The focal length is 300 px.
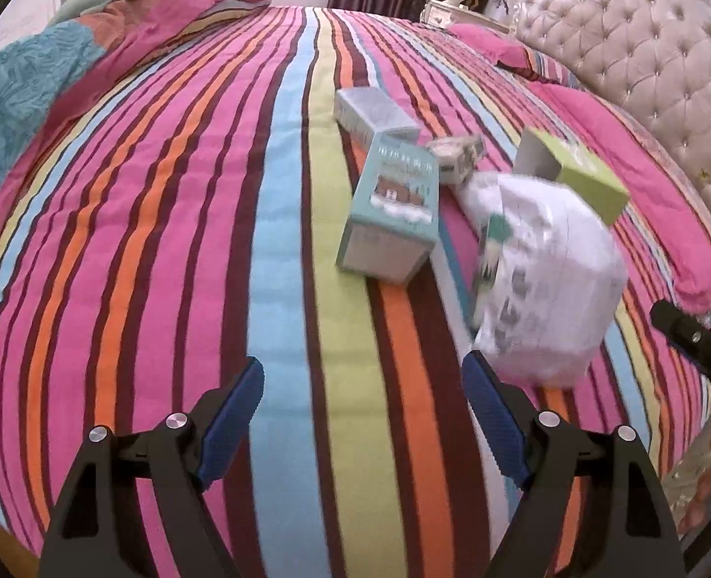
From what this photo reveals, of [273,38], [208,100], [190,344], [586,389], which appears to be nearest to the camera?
[190,344]

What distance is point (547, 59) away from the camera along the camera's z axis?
0.634m

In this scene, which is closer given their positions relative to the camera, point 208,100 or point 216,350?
point 216,350

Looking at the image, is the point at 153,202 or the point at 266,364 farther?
the point at 153,202

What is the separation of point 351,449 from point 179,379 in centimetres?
9.1

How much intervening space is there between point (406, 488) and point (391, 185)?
0.155 metres

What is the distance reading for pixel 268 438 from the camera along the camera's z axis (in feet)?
0.407

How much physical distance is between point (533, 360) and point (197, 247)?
0.206 metres

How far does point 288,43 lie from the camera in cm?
41.3

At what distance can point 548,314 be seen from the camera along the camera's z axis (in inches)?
4.90

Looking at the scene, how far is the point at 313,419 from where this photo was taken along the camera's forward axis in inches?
5.23

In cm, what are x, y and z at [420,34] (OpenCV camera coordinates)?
(21.0, -83.7, 71.5)

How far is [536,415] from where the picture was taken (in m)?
0.070

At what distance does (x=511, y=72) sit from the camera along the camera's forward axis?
642 millimetres

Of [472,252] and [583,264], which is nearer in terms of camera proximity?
[583,264]

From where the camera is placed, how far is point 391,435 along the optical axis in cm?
13.4

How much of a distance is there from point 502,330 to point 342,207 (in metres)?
0.132

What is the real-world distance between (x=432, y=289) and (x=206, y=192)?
0.170 m

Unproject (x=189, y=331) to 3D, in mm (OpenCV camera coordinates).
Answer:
(-88, 23, 142)

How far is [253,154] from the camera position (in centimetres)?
22.1

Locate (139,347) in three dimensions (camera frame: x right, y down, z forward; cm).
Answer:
(-11.7, 3.2, 13.1)

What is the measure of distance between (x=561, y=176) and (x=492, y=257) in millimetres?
69

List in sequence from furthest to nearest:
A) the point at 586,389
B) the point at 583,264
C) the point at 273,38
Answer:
the point at 273,38, the point at 586,389, the point at 583,264
